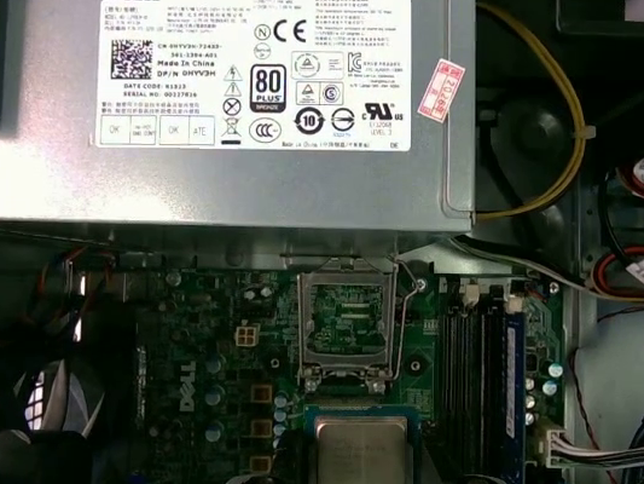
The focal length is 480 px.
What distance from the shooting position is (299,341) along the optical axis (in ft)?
0.806

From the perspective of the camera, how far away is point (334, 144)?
11.9 centimetres

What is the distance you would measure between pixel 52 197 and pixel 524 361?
20.4cm

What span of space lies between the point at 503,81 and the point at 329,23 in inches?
7.04

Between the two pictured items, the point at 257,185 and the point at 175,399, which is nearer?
the point at 257,185

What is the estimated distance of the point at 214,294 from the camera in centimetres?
25.8

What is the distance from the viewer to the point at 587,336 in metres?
0.259

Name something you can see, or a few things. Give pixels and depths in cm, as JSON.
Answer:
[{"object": "cpu", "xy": [363, 465], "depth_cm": 14.9}, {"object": "silver power supply", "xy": [213, 85], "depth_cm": 12.0}, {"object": "open socket", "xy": [348, 317], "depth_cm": 25.6}]

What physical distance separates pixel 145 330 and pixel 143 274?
0.031m

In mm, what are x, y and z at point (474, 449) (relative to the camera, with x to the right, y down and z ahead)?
(81, 110, 246)

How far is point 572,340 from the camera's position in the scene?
0.263 metres

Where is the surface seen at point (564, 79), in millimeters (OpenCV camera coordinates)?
(94, -63, 184)

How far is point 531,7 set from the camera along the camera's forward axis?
0.171m

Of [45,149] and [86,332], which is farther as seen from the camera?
[86,332]

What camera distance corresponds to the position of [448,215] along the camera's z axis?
117 mm

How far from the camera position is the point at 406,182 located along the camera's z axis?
0.118 metres

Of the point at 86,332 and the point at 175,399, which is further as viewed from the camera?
the point at 175,399

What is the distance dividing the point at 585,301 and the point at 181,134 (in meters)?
0.237
